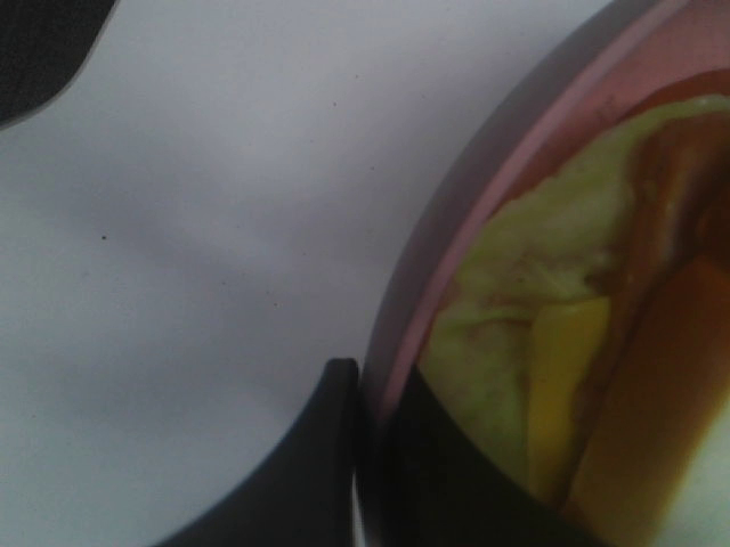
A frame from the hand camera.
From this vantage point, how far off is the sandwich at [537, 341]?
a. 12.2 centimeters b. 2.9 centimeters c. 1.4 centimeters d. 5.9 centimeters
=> a. 12.2 centimeters
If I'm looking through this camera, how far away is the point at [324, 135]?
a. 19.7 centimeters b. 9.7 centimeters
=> a. 19.7 centimeters
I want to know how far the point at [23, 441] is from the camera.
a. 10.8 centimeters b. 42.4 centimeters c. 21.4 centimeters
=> c. 21.4 centimeters
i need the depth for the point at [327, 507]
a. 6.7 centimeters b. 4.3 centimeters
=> a. 6.7 centimeters
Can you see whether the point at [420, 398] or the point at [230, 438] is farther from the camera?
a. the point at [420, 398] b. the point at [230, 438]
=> b. the point at [230, 438]
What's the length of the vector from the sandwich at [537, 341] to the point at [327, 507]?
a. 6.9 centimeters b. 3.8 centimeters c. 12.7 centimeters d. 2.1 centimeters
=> a. 6.9 centimeters
